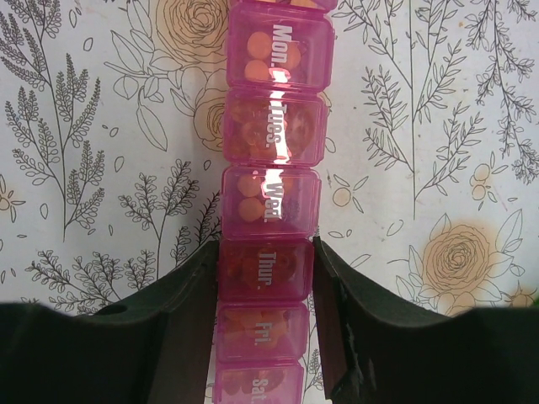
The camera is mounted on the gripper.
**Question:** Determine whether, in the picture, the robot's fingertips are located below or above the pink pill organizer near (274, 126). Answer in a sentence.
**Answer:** In the picture, the robot's fingertips are below the pink pill organizer near (274, 126).

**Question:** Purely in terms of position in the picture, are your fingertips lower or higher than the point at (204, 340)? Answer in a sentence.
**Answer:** The fingertips are higher in the picture.

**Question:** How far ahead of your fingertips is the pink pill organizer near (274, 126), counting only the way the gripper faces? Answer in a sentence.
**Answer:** Projected onto the approach axis, the distance from the fingertips to the pink pill organizer near (274, 126) comes to 2 centimetres.

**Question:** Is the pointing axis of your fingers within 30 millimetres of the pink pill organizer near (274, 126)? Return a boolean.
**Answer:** false

